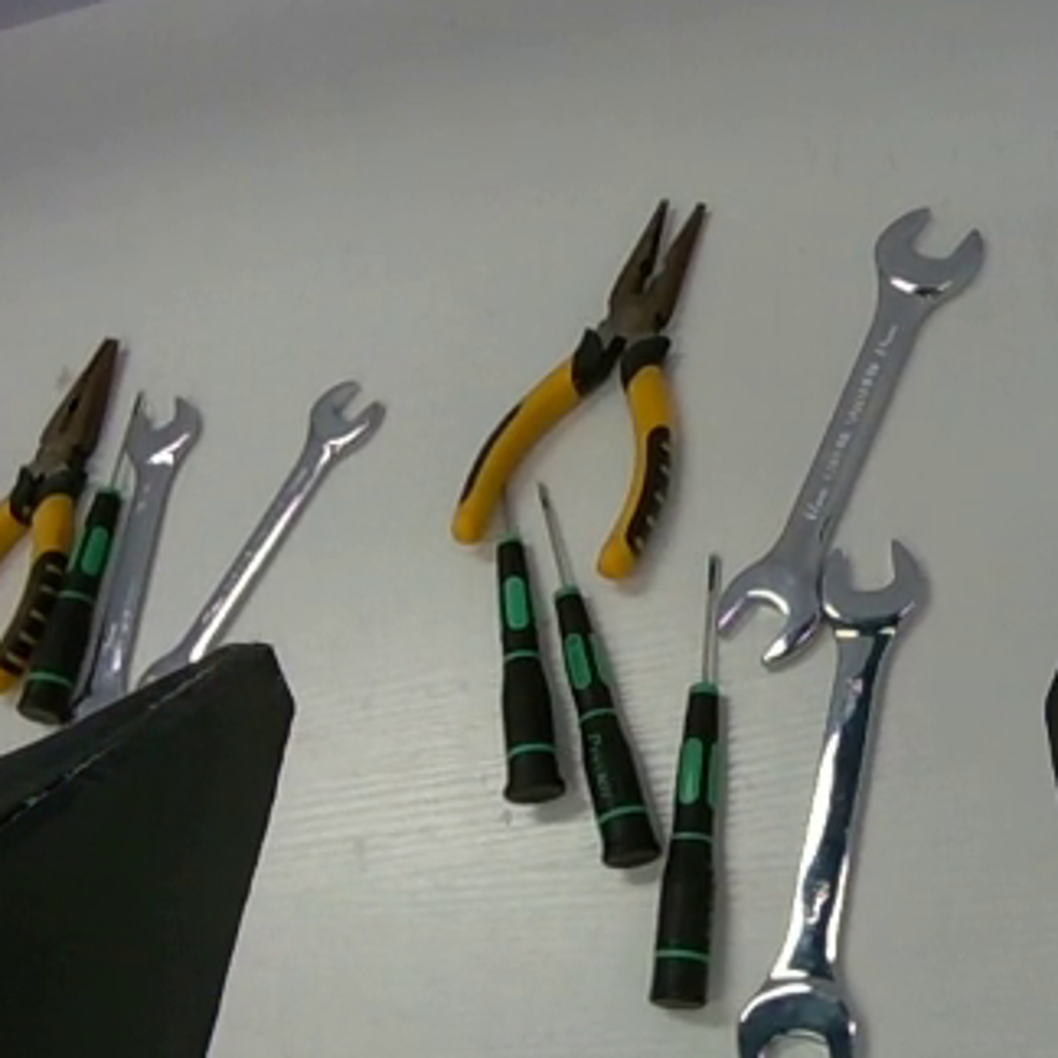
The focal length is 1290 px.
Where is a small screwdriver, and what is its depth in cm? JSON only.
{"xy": [687, 876], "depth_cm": 37.8}
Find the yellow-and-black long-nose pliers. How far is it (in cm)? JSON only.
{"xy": [628, 344], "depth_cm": 47.6}
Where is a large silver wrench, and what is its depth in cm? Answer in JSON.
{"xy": [919, 279], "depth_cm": 46.2}
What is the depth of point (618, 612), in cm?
43.8
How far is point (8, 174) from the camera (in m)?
0.647
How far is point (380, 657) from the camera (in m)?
0.456
